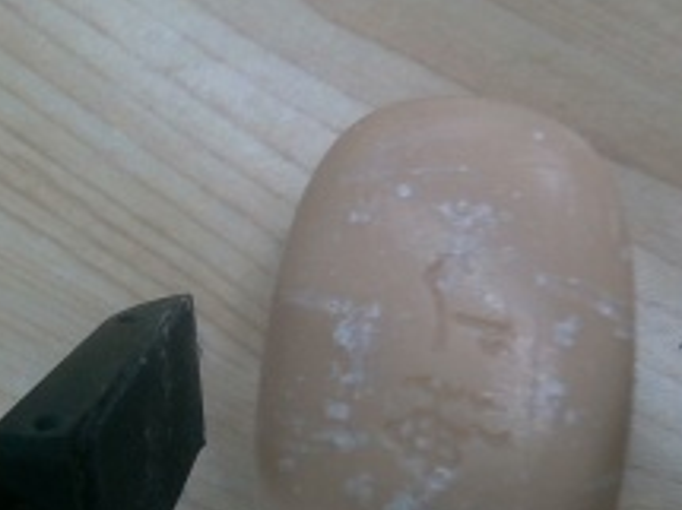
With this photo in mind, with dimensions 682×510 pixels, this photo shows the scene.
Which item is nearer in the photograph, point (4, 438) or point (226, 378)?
point (4, 438)

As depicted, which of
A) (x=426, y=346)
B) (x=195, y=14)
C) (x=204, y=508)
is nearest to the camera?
(x=426, y=346)

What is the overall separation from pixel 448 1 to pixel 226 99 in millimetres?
48

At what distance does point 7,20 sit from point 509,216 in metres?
0.110

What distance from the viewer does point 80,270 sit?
0.134 m

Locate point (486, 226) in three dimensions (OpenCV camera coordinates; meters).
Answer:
(0.022, -0.004, 0.100)

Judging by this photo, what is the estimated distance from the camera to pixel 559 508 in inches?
3.67

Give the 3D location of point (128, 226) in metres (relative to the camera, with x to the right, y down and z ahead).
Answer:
(-0.040, -0.005, 0.134)

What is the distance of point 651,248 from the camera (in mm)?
124

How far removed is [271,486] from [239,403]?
2.7cm

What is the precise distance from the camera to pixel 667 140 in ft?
0.421

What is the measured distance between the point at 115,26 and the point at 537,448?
11.4 centimetres

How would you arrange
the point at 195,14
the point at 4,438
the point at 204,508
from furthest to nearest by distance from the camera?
the point at 195,14 → the point at 204,508 → the point at 4,438

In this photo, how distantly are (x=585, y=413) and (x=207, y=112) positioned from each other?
3.52 inches

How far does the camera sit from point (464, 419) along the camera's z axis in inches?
3.73

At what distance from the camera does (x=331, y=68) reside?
13.8 cm

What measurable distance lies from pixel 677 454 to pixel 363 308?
6.5cm

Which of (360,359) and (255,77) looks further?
(255,77)

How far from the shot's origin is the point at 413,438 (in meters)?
0.095

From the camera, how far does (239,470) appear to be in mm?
123

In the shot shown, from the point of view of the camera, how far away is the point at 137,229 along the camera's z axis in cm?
13.4

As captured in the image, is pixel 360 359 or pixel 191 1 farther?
pixel 191 1

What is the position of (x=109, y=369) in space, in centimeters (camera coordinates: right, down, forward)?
(-2.5, 1.3, 7.6)
